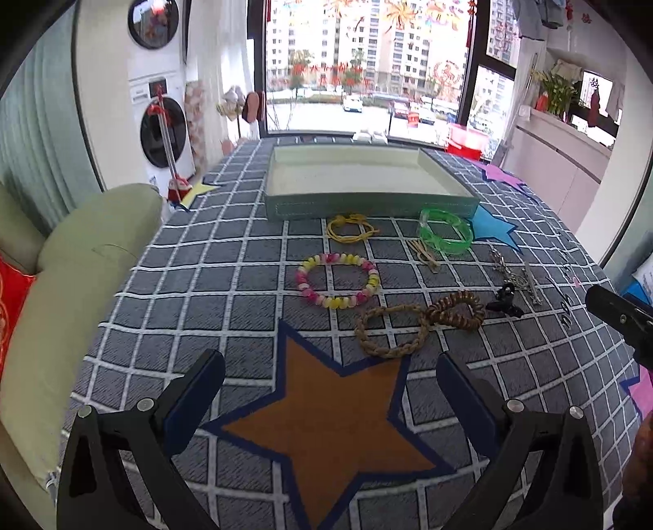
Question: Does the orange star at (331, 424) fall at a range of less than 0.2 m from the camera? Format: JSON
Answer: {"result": true}

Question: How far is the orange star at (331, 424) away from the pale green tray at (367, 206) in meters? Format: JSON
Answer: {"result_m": 0.236}

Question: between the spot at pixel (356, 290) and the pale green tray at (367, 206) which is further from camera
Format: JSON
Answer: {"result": "pale green tray at (367, 206)"}

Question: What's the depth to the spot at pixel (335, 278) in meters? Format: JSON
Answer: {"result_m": 0.229}

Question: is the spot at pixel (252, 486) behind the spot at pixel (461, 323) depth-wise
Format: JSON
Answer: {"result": false}

